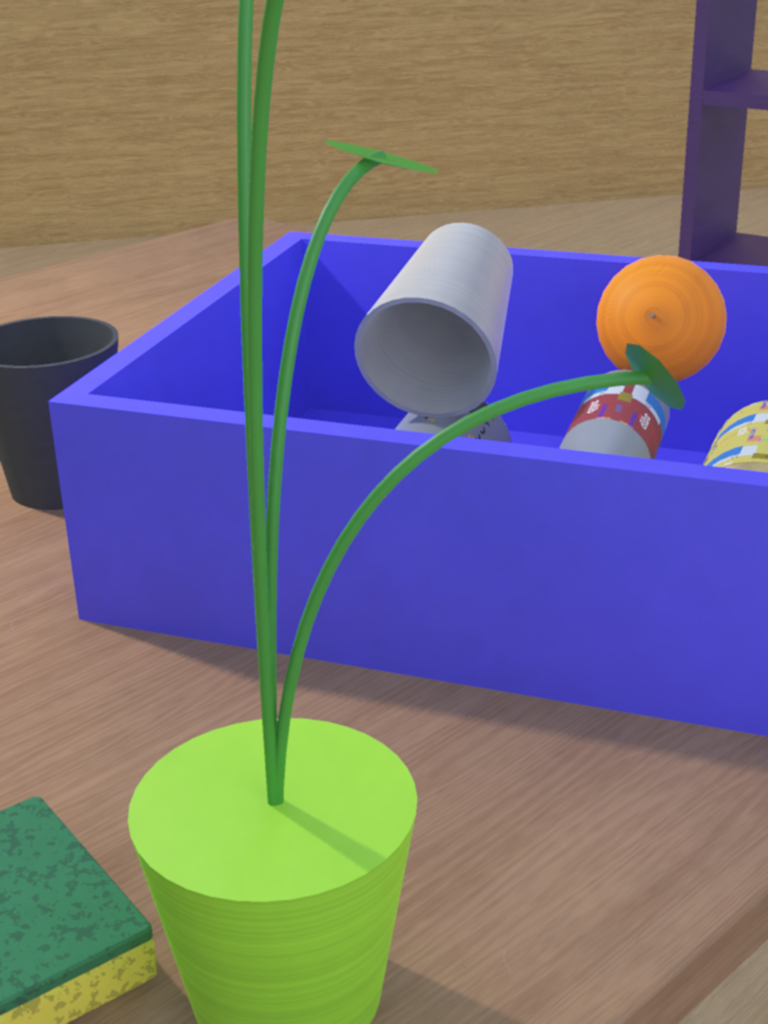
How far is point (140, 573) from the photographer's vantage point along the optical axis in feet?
2.29

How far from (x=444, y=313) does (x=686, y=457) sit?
0.18 m

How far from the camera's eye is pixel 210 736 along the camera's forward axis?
1.607 feet

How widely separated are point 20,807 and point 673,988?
0.25 metres

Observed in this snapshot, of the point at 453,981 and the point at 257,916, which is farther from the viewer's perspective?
the point at 453,981

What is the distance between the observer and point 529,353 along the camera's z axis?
0.89 m

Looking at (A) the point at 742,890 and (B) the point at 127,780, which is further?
(B) the point at 127,780

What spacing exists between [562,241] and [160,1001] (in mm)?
3442

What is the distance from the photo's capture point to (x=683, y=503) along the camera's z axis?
58.6 centimetres

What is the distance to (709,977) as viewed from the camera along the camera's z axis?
52.2cm

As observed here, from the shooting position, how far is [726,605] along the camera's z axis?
23.64 inches

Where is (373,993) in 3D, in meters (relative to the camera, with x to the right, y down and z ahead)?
(-0.003, 0.160, 0.471)

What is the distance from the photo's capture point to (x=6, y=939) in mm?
488

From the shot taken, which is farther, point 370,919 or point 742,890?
point 742,890

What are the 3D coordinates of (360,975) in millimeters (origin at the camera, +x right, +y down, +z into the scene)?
(-8, 149, 455)

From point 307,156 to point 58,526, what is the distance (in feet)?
10.62

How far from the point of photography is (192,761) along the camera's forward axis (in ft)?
1.57

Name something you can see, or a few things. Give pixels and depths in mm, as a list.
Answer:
- cup [432,339]: 805 mm
